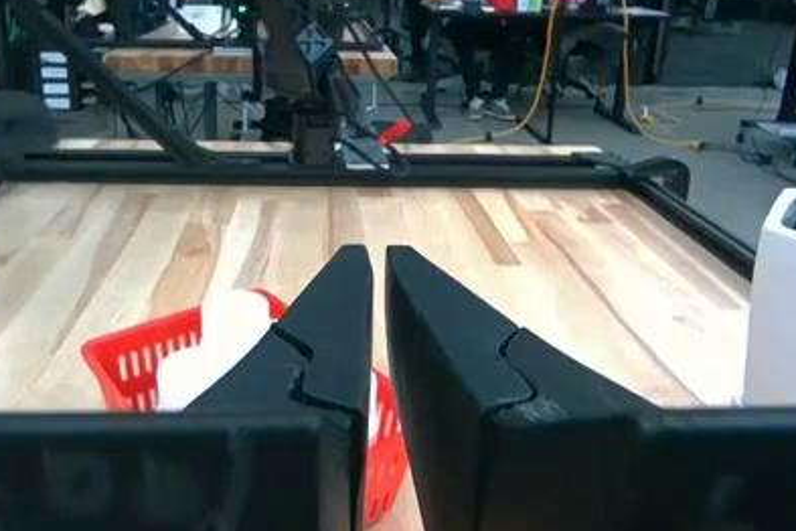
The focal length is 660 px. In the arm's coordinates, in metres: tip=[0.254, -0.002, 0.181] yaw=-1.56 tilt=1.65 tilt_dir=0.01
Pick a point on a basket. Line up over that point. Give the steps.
Basket: at (122, 355)
Going straight down, the gripper lands: below the picture
Error right in the picture ≈ -0.121 m
Error up in the picture ≈ 0.205 m
Picture right, in the arm's axes = (cos(yaw), sin(yaw)) = (cos(-1.56), sin(-1.56)) = (0.011, -1.000)
Picture up, in the arm's axes = (-sin(yaw), cos(yaw)) = (1.000, 0.011)
Move = error right × picture right + error up × picture up = -0.121 × (0.011, -1.000) + 0.205 × (1.000, 0.011) = (0.204, 0.123) m
Goal = tip + move = (0.254, -0.002) + (0.204, 0.123) = (0.458, 0.121) m
Distance to move = √(0.204² + 0.123²) = 0.238 m
Lined up to begin with (within 0.02 m)? 0.238 ≥ 0.02, so no
